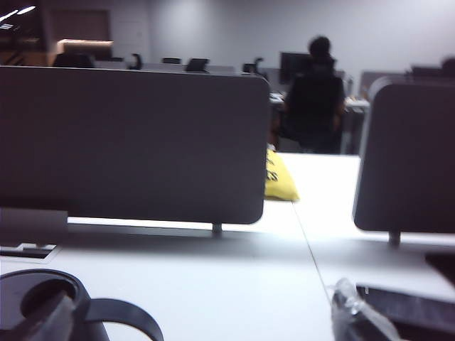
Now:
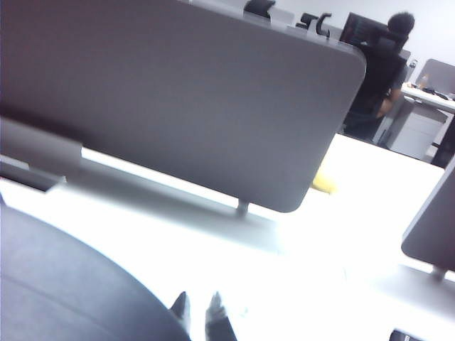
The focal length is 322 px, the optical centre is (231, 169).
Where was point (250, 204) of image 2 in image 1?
[222, 224]
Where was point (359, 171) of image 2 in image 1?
[316, 178]
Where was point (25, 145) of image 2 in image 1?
[18, 226]
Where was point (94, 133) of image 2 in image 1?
[76, 200]
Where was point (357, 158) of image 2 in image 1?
[313, 168]
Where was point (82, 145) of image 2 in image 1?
[67, 213]
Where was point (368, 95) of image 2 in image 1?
[319, 116]
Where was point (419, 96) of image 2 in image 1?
[365, 106]
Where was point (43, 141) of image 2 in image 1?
[32, 218]
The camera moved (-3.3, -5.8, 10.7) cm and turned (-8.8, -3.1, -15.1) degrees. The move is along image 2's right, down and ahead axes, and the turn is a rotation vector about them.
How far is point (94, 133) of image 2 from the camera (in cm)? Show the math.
In image 1: (76, 200)
Lens distortion: small
With the camera's turn undone = (76, 200) rotated by (8.8, 3.1, 15.1) degrees = (100, 112)
Shift in y = 112 - 133 = -21 px
Pixels from centre = 112 - 169 = -57 px
Depth = (focal length × move down - pixels from centre × move ahead) / shift = (322 × (-5.8) - (-57) × 10.7) / (-21) = (-1867.6 - (-609.9)) / (-21) = -1257.7 / (-21) = 59.9 cm
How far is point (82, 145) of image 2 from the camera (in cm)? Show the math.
In image 1: (67, 213)
Lens distortion: small
With the camera's turn undone = (67, 213) rotated by (8.8, 3.1, 15.1) degrees = (89, 123)
Shift in y = 123 - 145 = -22 px
Pixels from centre = 123 - 169 = -46 px
Depth = (focal length × move down - pixels from centre × move ahead) / shift = (322 × (-5.8) - (-46) × 10.7) / (-22) = (-1867.6 - (-492.2)) / (-22) = -1375.4 / (-22) = 62.5 cm
